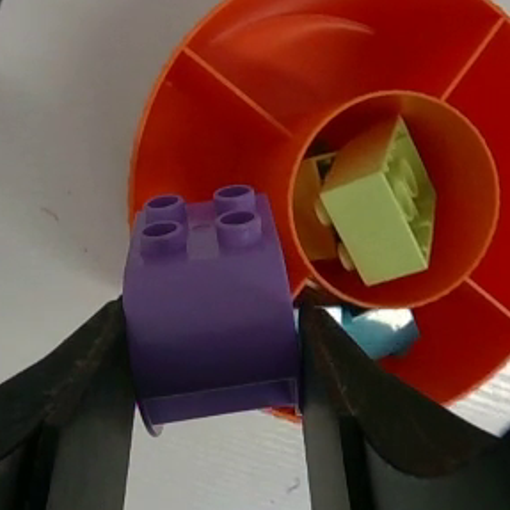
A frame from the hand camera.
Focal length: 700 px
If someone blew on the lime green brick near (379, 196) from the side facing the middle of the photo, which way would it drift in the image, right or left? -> Right
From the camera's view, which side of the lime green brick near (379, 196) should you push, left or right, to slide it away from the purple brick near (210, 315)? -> Left
